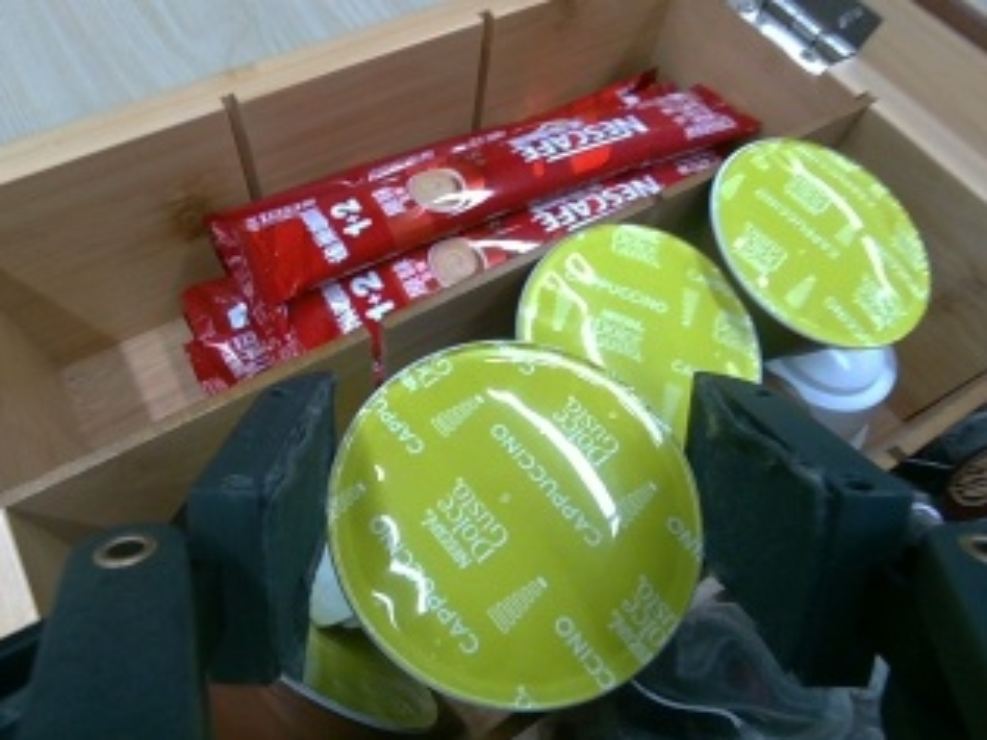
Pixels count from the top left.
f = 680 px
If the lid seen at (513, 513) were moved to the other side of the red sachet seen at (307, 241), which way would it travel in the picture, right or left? left
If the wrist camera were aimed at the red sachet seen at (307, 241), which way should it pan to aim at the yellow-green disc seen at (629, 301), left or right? right
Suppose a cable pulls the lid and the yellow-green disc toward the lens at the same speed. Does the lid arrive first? yes
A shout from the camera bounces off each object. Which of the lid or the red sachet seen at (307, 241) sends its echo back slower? the red sachet
